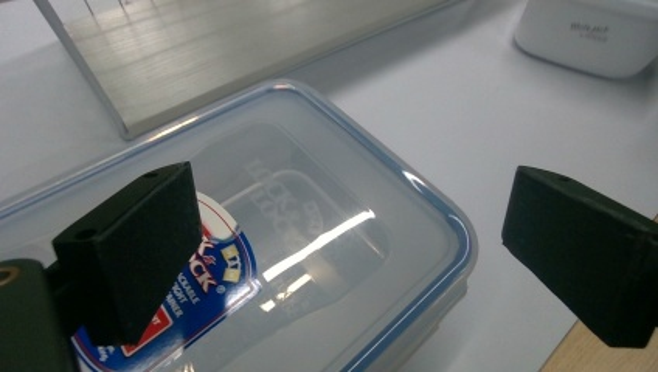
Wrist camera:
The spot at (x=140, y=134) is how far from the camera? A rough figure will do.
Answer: ~22cm
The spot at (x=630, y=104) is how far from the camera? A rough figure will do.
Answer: ~27cm
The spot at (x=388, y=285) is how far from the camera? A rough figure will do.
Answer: ~18cm
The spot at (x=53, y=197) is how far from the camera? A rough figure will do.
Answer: ~20cm
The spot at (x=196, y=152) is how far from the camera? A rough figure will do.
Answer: ~22cm
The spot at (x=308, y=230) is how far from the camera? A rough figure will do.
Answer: ~19cm
